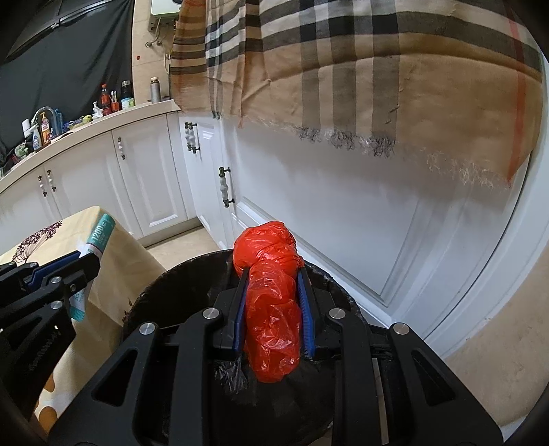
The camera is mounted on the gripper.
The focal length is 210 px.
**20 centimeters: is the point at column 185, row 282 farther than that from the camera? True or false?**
true

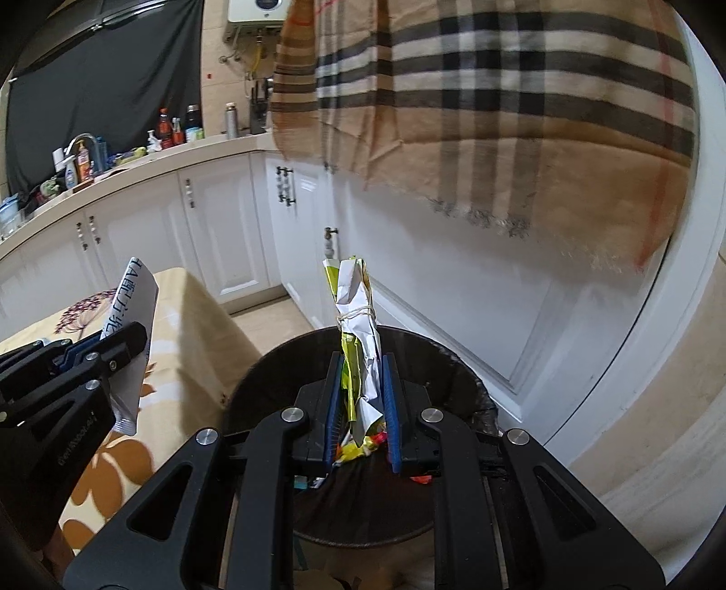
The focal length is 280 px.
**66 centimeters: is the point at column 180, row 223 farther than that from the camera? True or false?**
true

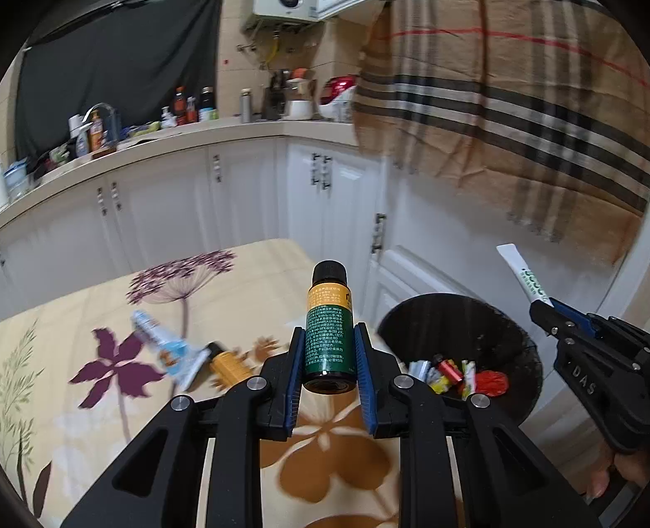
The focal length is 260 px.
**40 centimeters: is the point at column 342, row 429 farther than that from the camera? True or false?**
false

